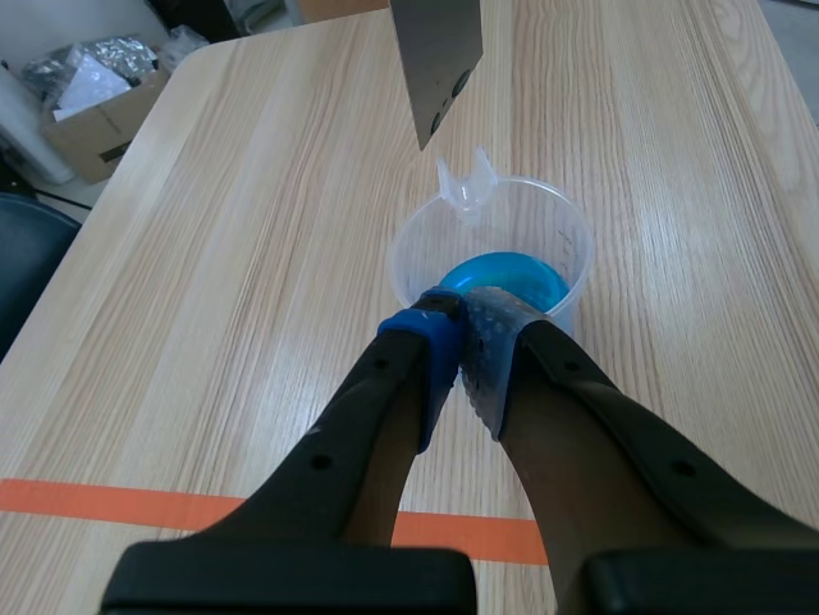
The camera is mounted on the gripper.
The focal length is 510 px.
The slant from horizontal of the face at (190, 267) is 0°.
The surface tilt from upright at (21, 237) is 27°.
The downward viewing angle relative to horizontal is 54°.
